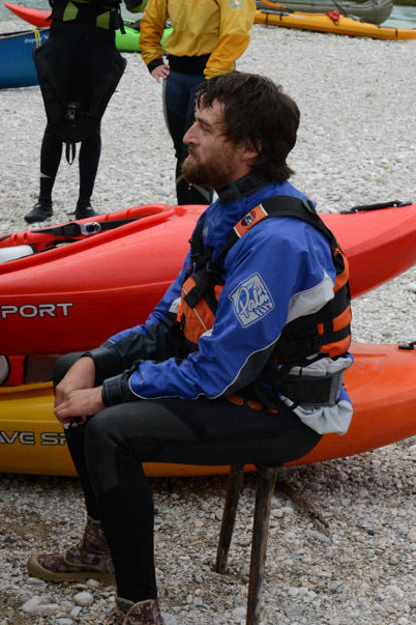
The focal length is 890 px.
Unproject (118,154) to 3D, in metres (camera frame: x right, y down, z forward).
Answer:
(-0.76, -1.33, 7.50)

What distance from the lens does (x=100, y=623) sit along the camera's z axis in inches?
94.5

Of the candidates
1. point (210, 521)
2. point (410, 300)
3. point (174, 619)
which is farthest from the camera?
point (410, 300)

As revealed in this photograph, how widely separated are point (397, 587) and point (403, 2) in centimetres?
3323

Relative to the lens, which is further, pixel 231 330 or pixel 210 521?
pixel 210 521

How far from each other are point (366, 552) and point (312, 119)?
7.19 metres

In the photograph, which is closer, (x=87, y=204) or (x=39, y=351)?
(x=39, y=351)

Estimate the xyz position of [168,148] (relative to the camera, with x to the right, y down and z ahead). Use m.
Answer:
(-0.35, -1.43, 7.75)

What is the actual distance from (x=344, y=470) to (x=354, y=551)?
481 mm

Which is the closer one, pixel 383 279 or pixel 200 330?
pixel 200 330

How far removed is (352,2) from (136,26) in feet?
77.8

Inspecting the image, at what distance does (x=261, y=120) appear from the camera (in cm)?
207

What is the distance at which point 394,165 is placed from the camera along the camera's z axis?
24.2 ft

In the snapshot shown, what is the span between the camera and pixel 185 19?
14.6 ft

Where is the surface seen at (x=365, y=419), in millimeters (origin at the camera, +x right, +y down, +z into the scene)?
(513, 345, 2920)

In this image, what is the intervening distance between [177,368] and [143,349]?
325mm

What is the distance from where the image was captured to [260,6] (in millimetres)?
19172

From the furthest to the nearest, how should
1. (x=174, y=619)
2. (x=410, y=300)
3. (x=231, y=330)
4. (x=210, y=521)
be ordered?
(x=410, y=300), (x=210, y=521), (x=174, y=619), (x=231, y=330)

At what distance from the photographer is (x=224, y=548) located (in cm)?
260

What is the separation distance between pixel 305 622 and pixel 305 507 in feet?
1.63

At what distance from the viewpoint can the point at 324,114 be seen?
9.67 metres

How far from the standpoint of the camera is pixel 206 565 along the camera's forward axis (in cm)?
266

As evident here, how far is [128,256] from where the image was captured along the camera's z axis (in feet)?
9.81
